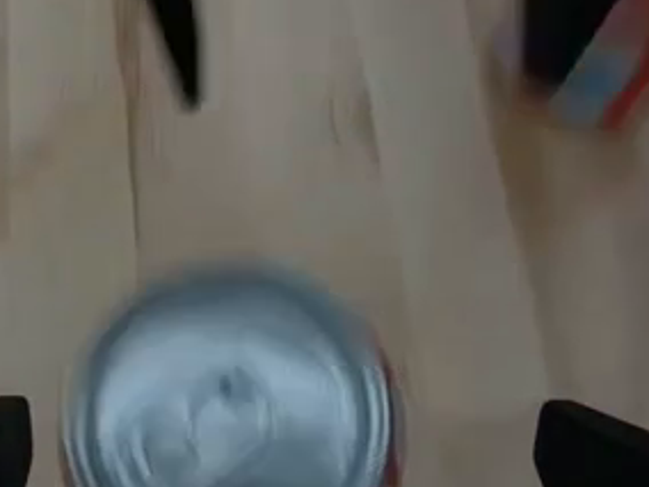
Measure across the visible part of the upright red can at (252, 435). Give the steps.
Real size ≈ 5.6 cm
Edges: (65, 435), (394, 435)
Size in the image = 394 - 65 = 329 px
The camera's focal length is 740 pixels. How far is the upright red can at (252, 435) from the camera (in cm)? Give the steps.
Distance = focal length × real size / size in the image = 740 × 5.6 / 329 = 12.6 cm
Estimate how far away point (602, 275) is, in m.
0.254
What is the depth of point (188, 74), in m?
0.136
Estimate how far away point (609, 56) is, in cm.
22.8
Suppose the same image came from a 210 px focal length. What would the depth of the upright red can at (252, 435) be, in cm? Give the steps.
Distance = focal length × real size / size in the image = 210 × 5.6 / 329 = 3.6 cm
